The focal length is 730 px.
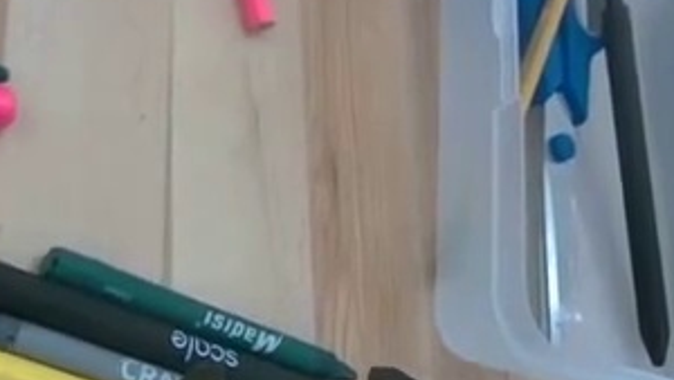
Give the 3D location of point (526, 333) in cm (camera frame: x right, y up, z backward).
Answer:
(4.8, -3.7, -19.3)

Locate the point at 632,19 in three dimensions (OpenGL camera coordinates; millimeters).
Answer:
(124, 72, -343)

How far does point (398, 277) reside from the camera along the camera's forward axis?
0.736 feet

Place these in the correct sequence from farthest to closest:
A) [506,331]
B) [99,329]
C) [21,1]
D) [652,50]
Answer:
1. [652,50]
2. [506,331]
3. [21,1]
4. [99,329]

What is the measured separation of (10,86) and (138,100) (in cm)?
3.3

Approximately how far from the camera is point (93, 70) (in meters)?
0.18

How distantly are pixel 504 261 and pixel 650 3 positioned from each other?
0.20 m

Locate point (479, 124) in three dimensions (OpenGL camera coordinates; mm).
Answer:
(41, 18, -226)

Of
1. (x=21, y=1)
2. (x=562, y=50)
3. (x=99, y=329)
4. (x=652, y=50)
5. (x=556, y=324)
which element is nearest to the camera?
(x=99, y=329)

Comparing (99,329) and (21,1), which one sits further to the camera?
(21,1)

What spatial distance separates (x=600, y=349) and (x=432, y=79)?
0.11 m

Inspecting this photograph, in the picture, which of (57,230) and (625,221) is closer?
(57,230)

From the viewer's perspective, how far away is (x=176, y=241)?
17.9 cm

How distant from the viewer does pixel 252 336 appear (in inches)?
6.91

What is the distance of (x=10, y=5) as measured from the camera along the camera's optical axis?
0.17 meters

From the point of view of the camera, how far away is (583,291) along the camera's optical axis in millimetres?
274

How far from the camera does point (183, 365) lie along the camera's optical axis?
16.1 centimetres

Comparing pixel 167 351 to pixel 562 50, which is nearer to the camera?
pixel 167 351

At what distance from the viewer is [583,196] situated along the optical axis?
0.29 m

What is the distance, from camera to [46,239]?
0.517ft

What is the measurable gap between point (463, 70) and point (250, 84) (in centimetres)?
7.2

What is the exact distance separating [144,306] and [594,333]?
175 mm

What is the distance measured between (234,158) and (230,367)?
59 millimetres
